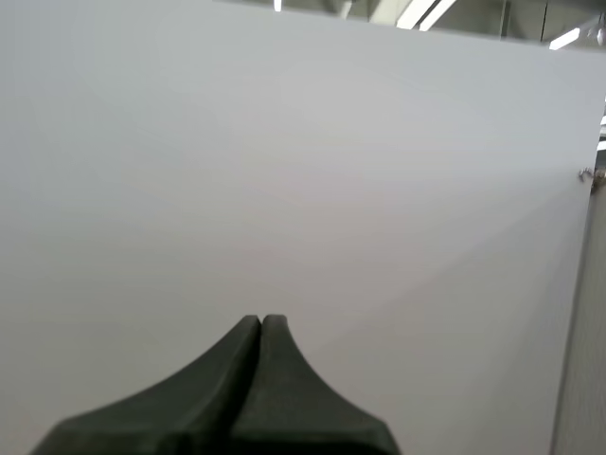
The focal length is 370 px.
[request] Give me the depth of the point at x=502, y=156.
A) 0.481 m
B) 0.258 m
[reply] A)
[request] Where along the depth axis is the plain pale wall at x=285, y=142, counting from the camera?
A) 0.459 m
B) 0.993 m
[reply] A)
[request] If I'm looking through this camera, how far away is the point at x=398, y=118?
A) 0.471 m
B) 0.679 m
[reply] A)
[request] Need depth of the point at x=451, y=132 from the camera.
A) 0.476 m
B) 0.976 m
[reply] A)
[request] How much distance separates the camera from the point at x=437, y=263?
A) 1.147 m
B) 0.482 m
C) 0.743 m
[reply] B)
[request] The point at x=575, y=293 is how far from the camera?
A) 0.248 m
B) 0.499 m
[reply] B)
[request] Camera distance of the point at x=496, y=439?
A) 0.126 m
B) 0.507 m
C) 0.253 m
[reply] B)
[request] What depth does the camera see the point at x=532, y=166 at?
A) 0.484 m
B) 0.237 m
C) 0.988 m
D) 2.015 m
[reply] A)
